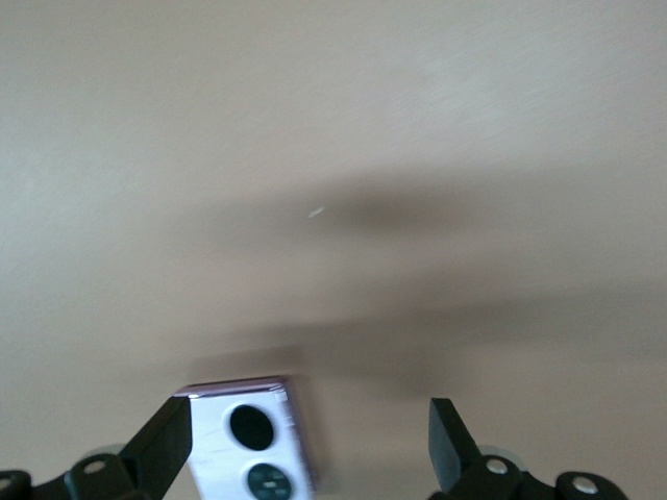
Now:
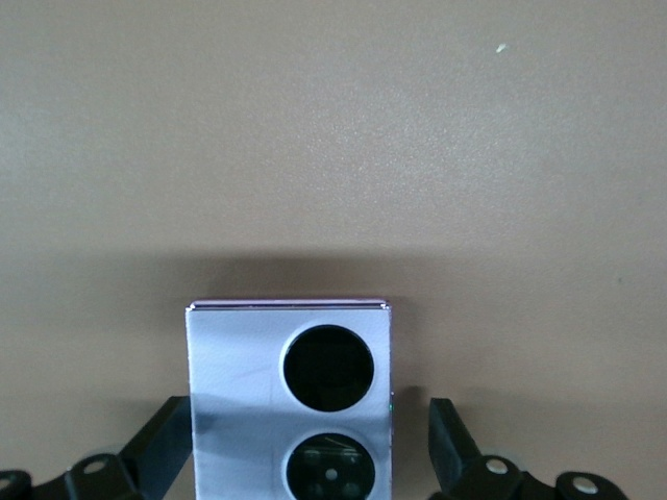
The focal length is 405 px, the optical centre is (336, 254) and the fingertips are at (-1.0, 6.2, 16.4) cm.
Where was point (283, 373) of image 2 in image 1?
[230, 430]
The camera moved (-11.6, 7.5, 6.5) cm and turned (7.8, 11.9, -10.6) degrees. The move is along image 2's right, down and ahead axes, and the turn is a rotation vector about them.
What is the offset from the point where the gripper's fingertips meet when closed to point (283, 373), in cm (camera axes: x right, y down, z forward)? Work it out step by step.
Same point in image 1: (230, 430)
Lens distortion: small
Corrected for the turn = (230, 430) rotated by (-7.8, -11.9, 10.6) degrees = (79, 485)
Parallax in x = 79 - 283 = -204 px
Pixels from centre = 79 - 336 = -257 px
Depth = (focal length * move right - pixels from centre * move ahead) / parallax = (405 * (-11.6) - (-257) * 6.5) / (-204) = (-4698 - (-1670.5)) / (-204) = -3027.5 / (-204) = 14.8 cm
Right of the camera = (x - centre x) * depth / focal length = (283 - 336) * 14.8 / 405 = -1.9 cm
Down from the camera = (y - centre y) * depth / focal length = (373 - 254) * 14.8 / 405 = 4.3 cm
From the fingertips = (right, down, depth) - fingertips = (-1.9, 4.3, 14.8) - (-1.0, 6.2, 16.4) = (-0.9, -1.9, -1.6) cm
Between the fingers? no
